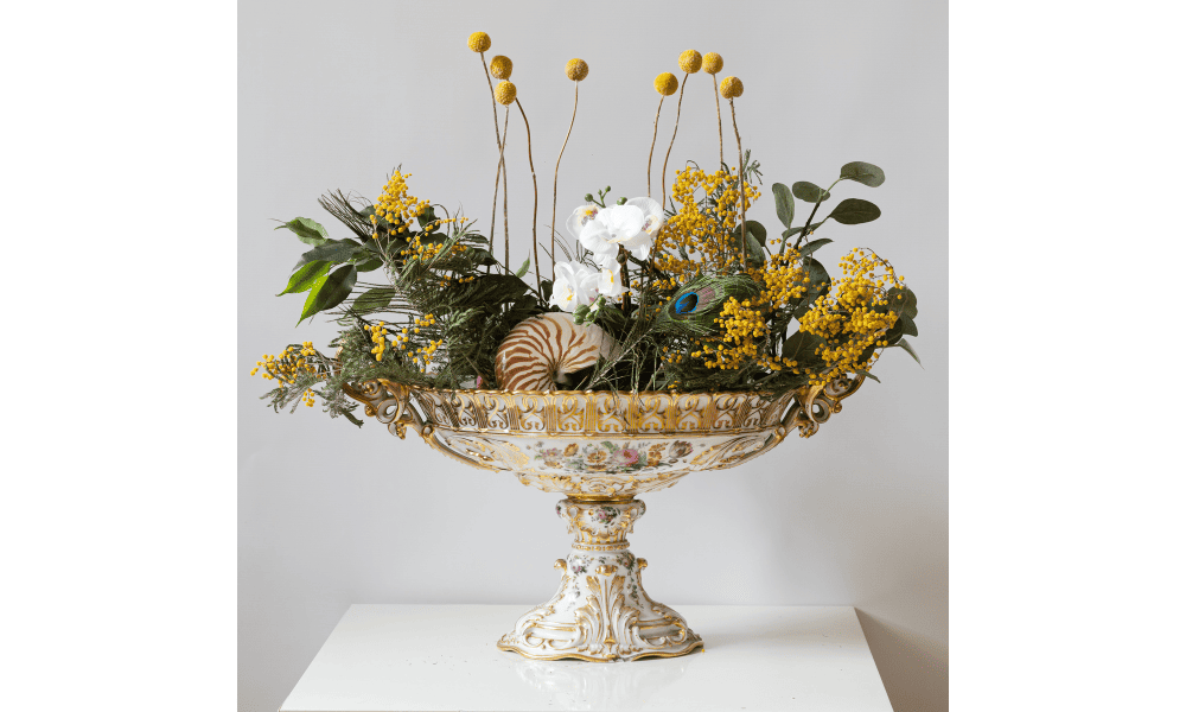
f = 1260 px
The depth of point (813, 118) minus the depth of the pedestal foot of bowl located at (600, 596) comes out to 0.3 m.
distance from the floral arrangement located at (607, 279) to the peacock feather located at (703, 303) is roughly 0.1 m
The segment joining the pedestal foot of bowl located at (600, 596) and the nautilus shell located at (549, 351) has a length of 0.3 m.
